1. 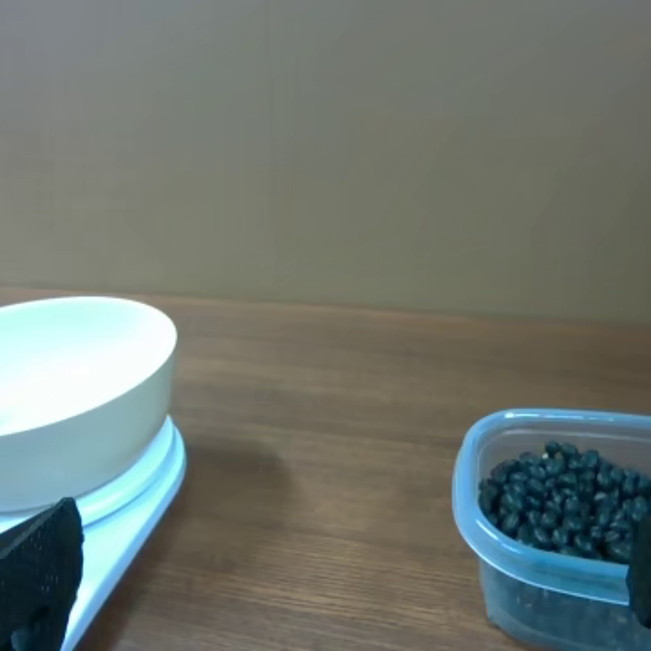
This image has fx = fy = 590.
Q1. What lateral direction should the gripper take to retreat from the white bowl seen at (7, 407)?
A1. right

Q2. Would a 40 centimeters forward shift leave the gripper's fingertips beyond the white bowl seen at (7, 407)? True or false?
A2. true

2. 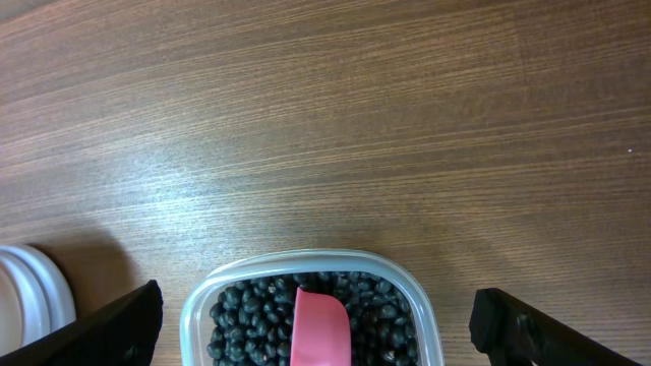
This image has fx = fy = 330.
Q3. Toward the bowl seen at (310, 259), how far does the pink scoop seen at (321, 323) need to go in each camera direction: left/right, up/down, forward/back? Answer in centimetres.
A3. left 0.7 centimeters, up 3.7 centimeters and forward 0.3 centimeters

